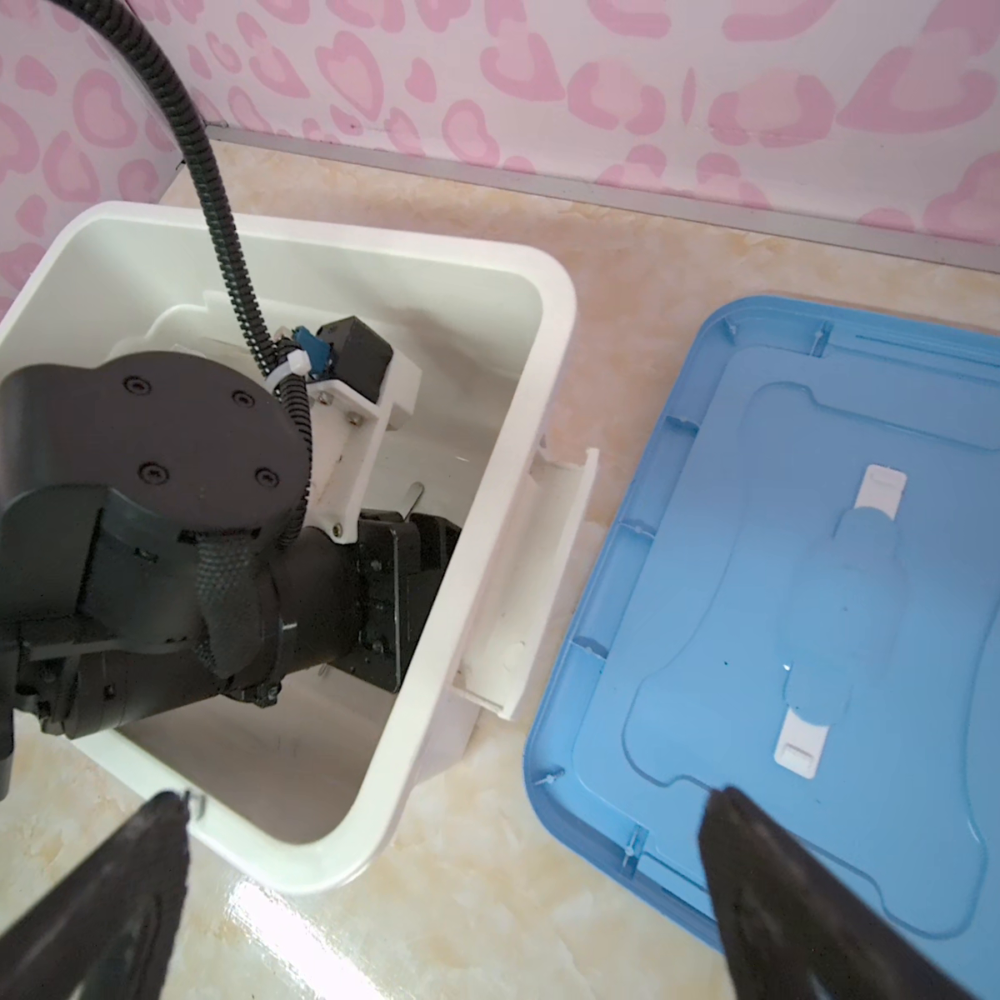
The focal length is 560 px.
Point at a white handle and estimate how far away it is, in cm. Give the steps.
Position in the image: (555, 491)
Edges: (483, 706), (561, 463)
Span in pixels = √((561 - 483)² + (706 - 463)²) = 255 px
Real span ≈ 8.9 cm
Distance from the camera = focal length · real span / span in pixels = 560 · 8.9 / 255 = 19.5 cm
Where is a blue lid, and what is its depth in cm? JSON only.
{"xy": [905, 557], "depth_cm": 29.8}
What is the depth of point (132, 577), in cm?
13.6
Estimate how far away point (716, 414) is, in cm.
35.4
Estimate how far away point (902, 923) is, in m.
0.249
